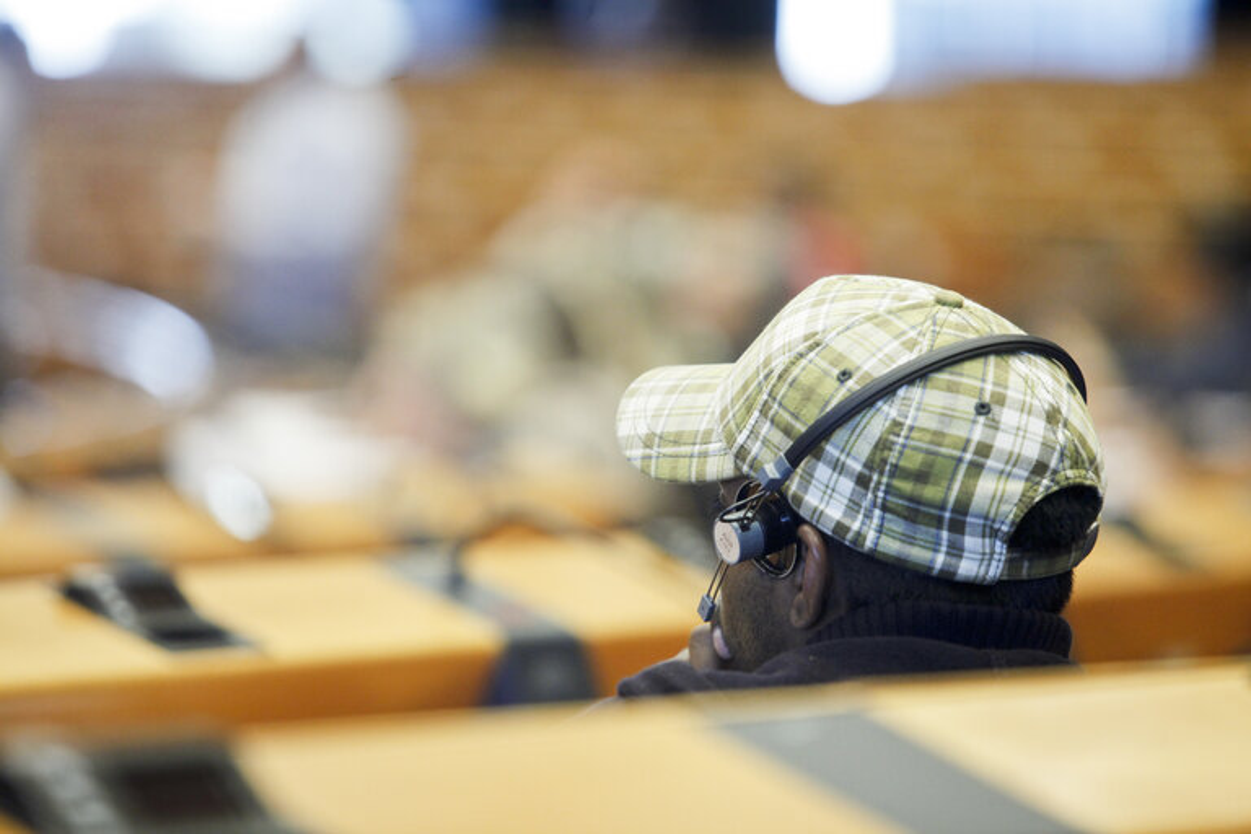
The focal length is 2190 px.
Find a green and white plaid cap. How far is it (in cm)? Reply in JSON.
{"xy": [898, 442], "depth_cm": 113.0}
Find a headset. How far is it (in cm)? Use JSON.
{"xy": [764, 491], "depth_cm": 115.1}
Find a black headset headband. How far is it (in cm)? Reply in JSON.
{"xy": [901, 380], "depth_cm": 112.8}
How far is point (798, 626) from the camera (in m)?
1.154
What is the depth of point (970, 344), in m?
1.139
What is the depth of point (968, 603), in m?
1.155
